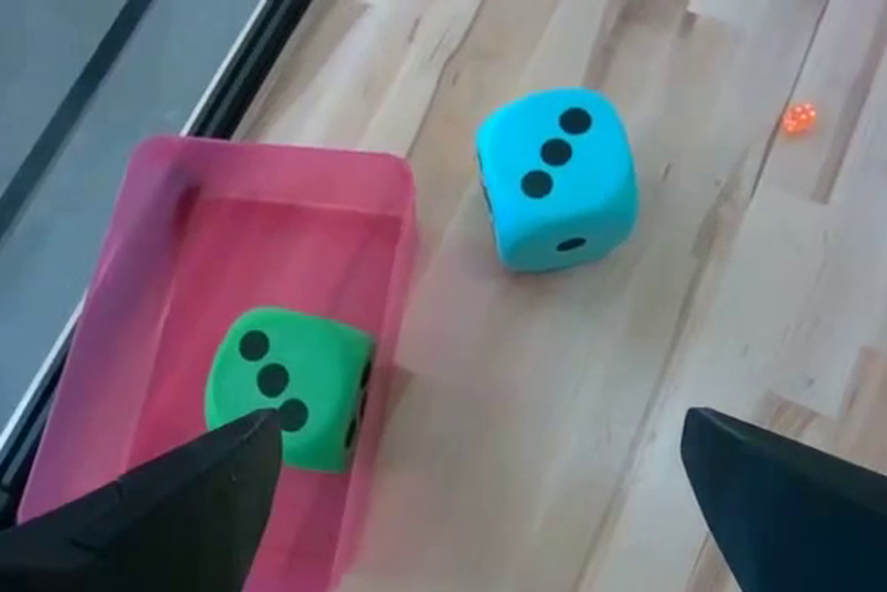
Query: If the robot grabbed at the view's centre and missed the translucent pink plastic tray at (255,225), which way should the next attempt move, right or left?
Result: left
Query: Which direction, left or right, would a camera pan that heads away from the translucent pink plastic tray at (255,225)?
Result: right
